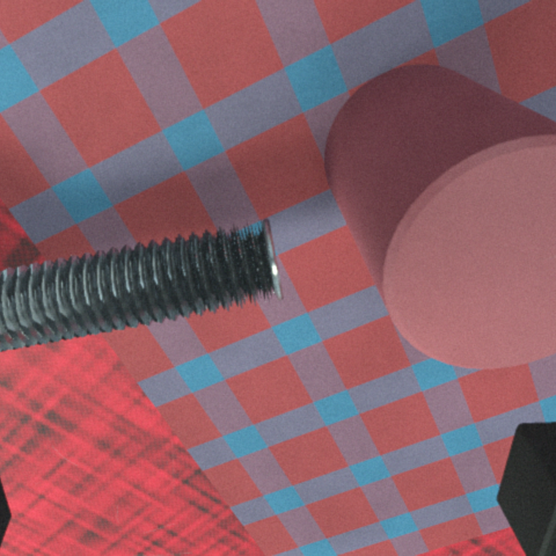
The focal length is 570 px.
The straight-line distance between the gripper tips and the bolt is 6 cm.
Right now, the cylinder is 5 cm from the gripper tips.
Distance from the fingertips to the point at (78, 188): 9 cm.
